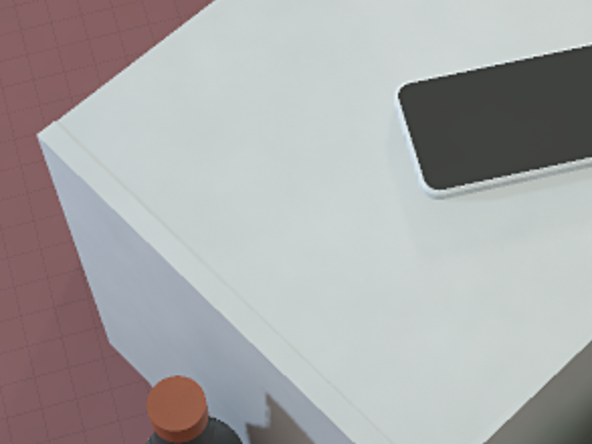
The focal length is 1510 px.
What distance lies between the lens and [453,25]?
820 mm

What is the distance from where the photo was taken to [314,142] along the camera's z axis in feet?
2.58

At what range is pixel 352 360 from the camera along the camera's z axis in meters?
0.73

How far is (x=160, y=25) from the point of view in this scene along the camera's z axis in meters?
1.16

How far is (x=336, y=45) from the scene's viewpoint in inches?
32.11

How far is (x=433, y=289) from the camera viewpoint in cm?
74.4

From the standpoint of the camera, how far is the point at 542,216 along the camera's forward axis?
0.76 metres
